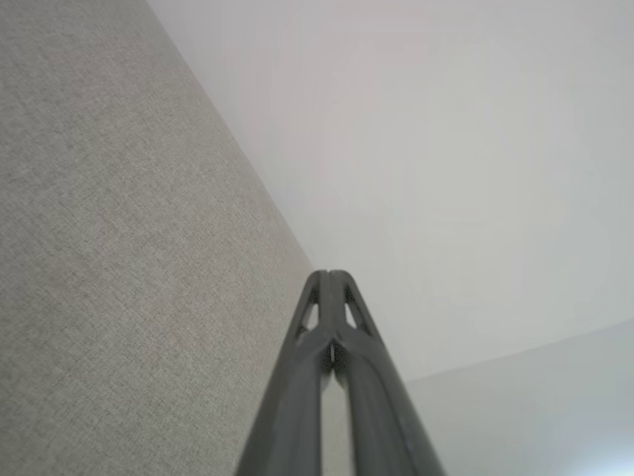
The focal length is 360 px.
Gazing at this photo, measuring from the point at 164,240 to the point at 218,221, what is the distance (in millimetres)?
69

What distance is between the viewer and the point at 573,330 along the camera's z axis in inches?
29.37

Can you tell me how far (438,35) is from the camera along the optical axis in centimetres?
48.6

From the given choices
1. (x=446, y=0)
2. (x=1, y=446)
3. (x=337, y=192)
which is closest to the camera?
(x=1, y=446)

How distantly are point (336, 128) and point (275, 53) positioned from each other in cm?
14.2

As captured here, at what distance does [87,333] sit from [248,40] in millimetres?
477

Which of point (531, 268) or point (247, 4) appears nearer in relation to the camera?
point (247, 4)

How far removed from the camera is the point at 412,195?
626 mm

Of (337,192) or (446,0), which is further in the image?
(337,192)

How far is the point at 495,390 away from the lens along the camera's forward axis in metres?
0.801

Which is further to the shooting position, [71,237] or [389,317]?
[389,317]

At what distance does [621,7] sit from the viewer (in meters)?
0.411

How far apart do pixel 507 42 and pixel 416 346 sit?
2.049 feet

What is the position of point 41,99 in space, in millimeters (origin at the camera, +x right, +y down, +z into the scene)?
(-156, -78, 204)

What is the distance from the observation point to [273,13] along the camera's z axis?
1.636 ft

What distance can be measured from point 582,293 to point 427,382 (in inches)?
15.74

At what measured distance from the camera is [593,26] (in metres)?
0.431

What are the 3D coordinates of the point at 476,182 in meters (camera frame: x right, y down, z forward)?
(0.268, -0.094, 0.598)

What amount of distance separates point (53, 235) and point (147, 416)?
104 mm

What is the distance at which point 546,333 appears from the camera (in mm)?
762

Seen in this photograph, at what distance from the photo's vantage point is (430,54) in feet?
1.644

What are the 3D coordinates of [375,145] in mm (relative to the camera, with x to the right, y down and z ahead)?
(95, -151, 584)

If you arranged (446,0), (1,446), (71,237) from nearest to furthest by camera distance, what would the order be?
1. (1,446)
2. (71,237)
3. (446,0)
